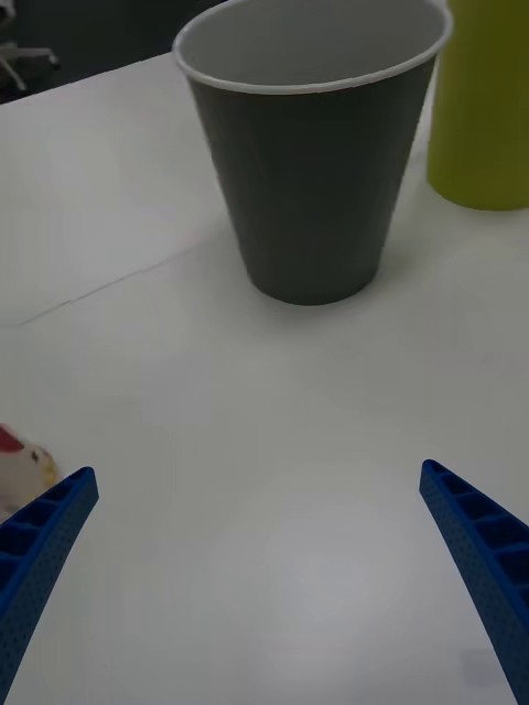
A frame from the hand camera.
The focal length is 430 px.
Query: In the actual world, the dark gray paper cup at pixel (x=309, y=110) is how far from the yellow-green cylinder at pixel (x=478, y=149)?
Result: 29.2 centimetres.
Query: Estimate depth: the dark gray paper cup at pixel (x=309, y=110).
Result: 28.0 centimetres.
